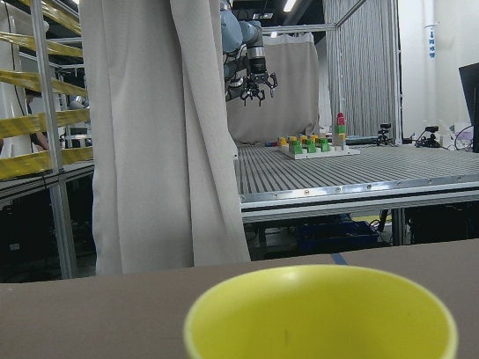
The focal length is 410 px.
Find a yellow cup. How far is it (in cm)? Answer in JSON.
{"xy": [323, 325], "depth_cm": 15.6}
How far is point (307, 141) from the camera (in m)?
1.856
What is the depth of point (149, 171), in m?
0.902
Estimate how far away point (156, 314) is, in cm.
31.1
